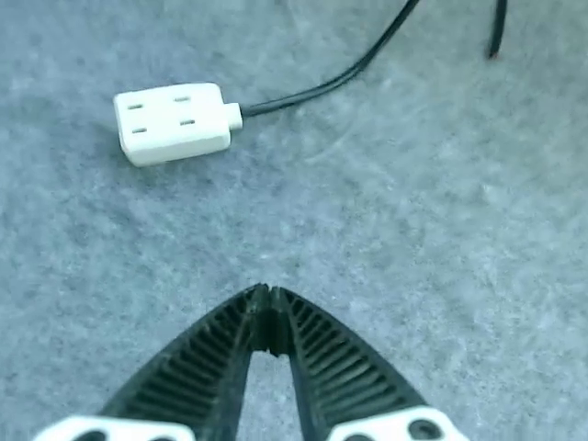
Judging by eye, pixel [345, 129] is 222 millimeters from the camera.
Seen from the camera, the white outlet socket at [175, 121] lies at a depth of 192 millimeters.
Judging by eye, pixel [314, 99] is 223 millimeters from the camera.
